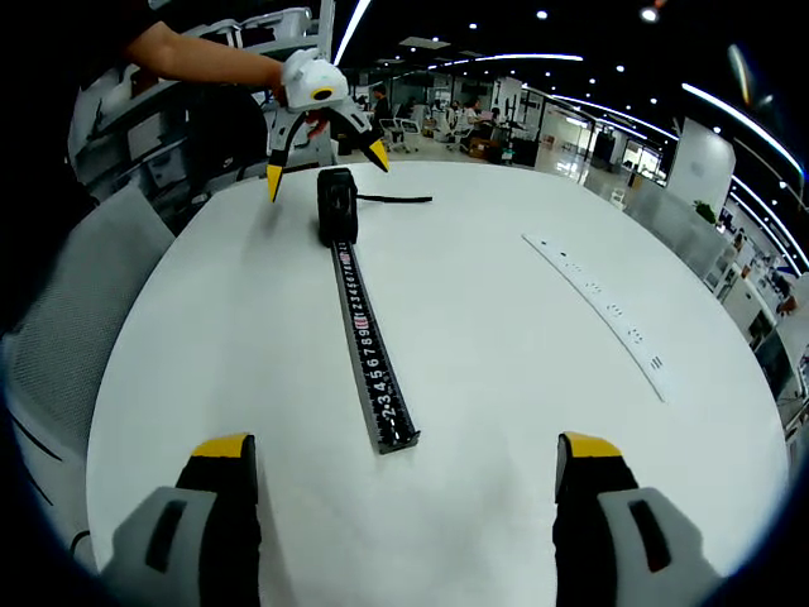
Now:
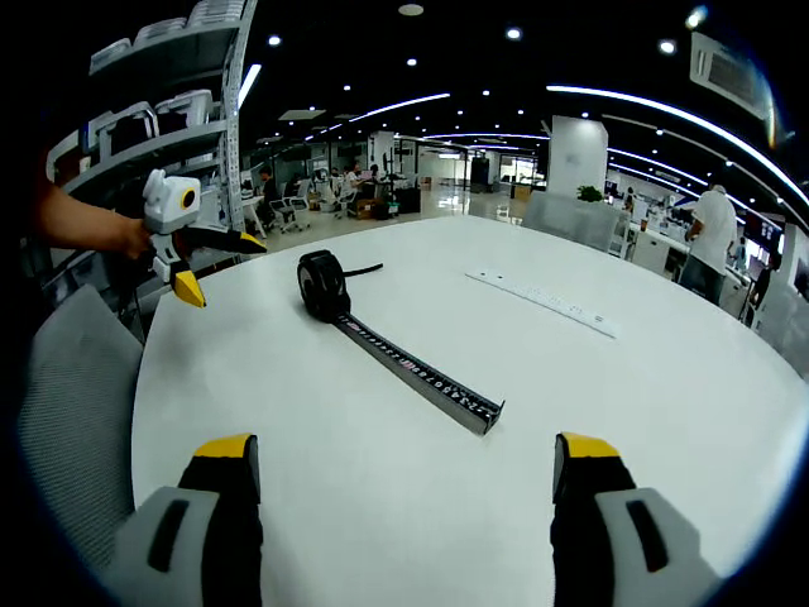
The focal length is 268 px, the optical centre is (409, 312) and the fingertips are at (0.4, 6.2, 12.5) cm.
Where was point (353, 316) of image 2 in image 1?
[353, 246]
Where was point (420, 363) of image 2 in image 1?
[374, 326]
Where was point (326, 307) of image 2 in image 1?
[330, 230]
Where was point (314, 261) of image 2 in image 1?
[325, 177]
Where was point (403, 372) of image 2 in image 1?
[351, 331]
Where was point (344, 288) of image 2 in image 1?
[354, 213]
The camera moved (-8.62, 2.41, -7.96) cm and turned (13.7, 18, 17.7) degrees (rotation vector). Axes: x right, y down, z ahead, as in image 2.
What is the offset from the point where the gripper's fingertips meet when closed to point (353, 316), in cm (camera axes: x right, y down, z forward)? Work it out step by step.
Match in image 1: (353, 246)
Lens distortion: small
With the camera's turn undone = (353, 246) rotated by (-13.7, -18, -17.7) degrees = (249, 343)
Disparity in x = 249 − 353 = -104 px
Pixels from centre = 249 − 409 = -160 px
Depth = (focal length × move right − pixels from centre × move ahead) ÷ disparity = (268 × (-8.62) − (-160) × (-7.96)) ÷ (-104) = (-2310.16 − 1273.6) ÷ (-104) = -3583.76 ÷ (-104) = 34.5 cm
Right of the camera = (x − centre x) × depth ÷ focal length = (353 − 409) × 34.5 ÷ 268 = -7.2 cm
Down from the camera = (y − centre y) × depth ÷ focal length = (316 − 312) × 34.5 ÷ 268 = 0.5 cm
Offset = (right, down, depth) − fingertips = (-7.2, 0.5, 34.5) − (0.4, 6.2, 12.5) = (-7.6, -5.7, 22.0) cm
Between the fingers? no
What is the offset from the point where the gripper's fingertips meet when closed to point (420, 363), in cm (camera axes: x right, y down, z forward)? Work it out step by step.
Match in image 1: (374, 326)
Lens distortion: small
With the camera's turn undone = (374, 326) rotated by (-13.7, -18, -17.7) degrees = (296, 423)
Disparity in x = 296 − 420 = -124 px
Pixels from centre = 296 − 409 = -113 px
Depth = (focal length × move right − pixels from centre × move ahead) ÷ disparity = (268 × (-8.62) − (-113) × (-7.96)) ÷ (-124) = (-2310.16 − 899.48) ÷ (-124) = -3209.64 ÷ (-124) = 25.9 cm
Right of the camera = (x − centre x) × depth ÷ focal length = (420 − 409) × 25.9 ÷ 268 = 1.1 cm
Down from the camera = (y − centre y) × depth ÷ focal length = (363 − 312) × 25.9 ÷ 268 = 4.9 cm
Offset = (right, down, depth) − fingertips = (1.1, 4.9, 25.9) − (0.4, 6.2, 12.5) = (0.7, -1.3, 13.4) cm
Between the fingers? no
